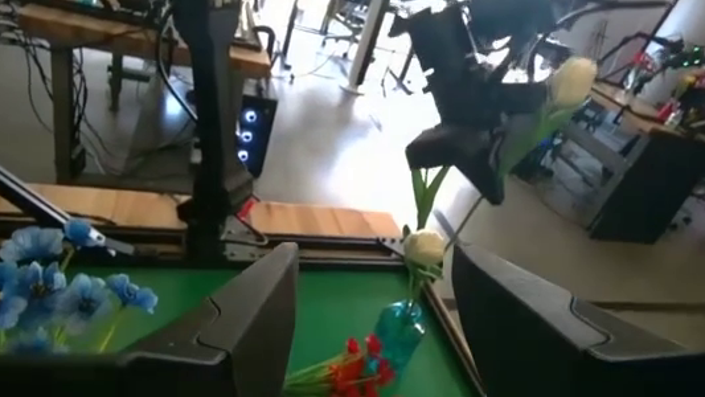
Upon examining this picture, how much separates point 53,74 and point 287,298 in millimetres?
1673

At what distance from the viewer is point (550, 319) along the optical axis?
0.07 metres

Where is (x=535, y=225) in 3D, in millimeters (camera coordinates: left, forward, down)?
(-1297, 3076, 192)

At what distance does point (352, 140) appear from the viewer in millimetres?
3288

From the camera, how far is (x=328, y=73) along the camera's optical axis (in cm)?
440.9

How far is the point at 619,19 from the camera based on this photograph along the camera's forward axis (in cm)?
348.6

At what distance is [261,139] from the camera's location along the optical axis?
2.25 meters

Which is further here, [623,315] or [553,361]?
[623,315]

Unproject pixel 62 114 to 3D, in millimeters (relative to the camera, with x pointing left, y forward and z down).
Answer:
(1000, 1451, -290)

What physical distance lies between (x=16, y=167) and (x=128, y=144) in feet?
1.54

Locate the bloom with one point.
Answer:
(570,80)

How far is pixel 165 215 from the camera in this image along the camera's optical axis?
2.387 feet

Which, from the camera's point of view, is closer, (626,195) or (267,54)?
(267,54)

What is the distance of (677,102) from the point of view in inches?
123.94

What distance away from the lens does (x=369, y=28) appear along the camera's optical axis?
408.8 cm

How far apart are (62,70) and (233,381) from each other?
1.68 m

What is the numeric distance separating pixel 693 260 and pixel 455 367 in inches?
145.37

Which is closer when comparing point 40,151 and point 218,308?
point 218,308
